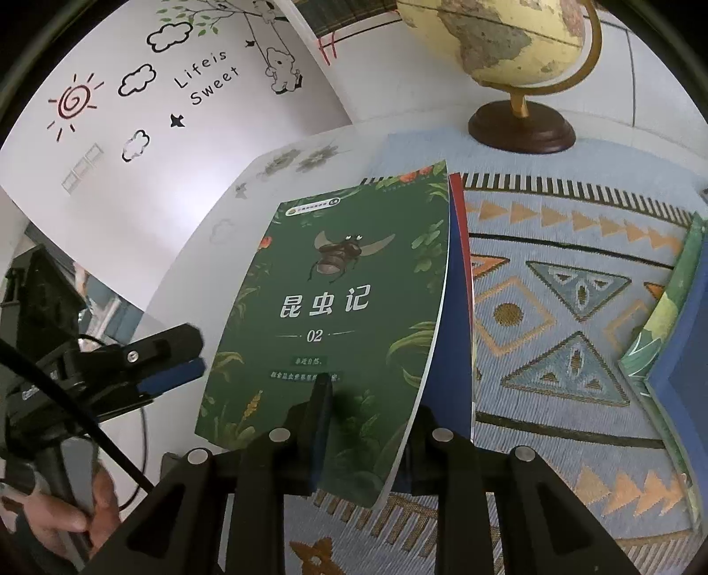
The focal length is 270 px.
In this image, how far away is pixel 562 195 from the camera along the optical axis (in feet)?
0.55

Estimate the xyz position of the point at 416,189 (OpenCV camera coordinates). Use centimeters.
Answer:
(4.3, -8.9, 18.0)

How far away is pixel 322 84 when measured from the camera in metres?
1.61

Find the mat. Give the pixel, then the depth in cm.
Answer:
[553,310], 13.5 cm

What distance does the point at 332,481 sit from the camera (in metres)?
0.10

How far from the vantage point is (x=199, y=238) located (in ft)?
1.47

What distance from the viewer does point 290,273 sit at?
0.19m

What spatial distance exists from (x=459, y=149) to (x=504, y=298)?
0.20 m

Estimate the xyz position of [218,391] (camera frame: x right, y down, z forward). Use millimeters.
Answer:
(-94, 53, 161)

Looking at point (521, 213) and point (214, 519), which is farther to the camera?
point (521, 213)

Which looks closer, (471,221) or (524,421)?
(524,421)

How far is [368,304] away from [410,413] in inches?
2.51

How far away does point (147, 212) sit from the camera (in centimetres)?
93.4

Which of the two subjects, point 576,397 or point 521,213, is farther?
point 521,213

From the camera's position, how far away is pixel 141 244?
95.3 cm

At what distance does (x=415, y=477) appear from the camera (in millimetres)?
63

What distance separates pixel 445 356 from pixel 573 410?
0.271 feet

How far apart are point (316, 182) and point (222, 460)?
0.35 m
